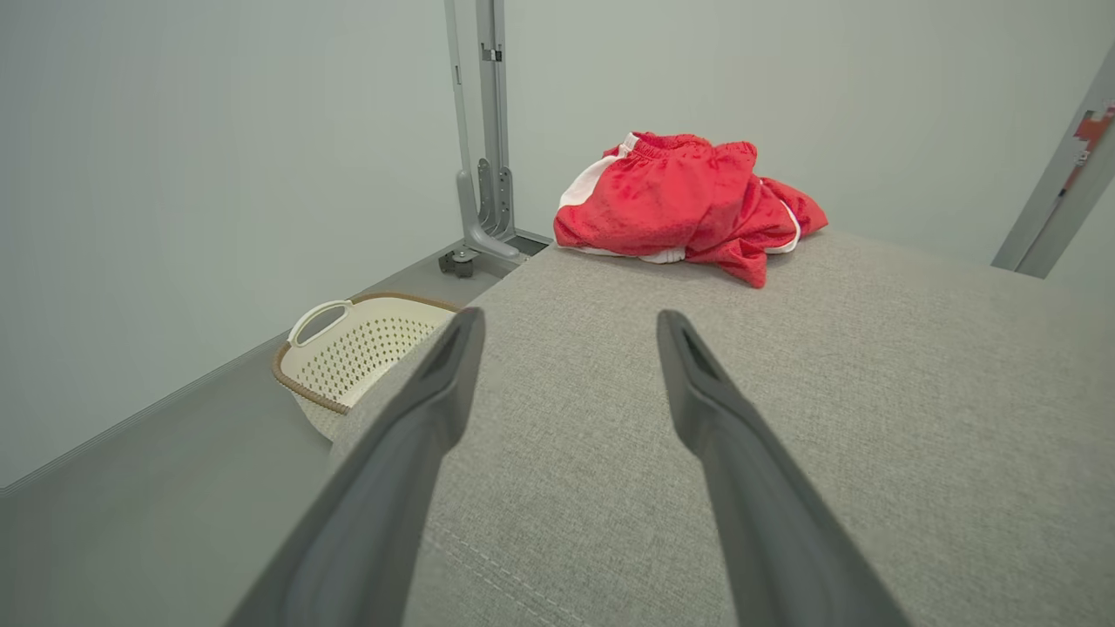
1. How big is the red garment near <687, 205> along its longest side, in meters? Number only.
0.259
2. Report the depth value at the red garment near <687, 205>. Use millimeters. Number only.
345
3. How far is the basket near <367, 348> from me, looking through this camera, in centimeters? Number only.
73.5
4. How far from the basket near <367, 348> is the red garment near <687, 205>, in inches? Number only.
23.9
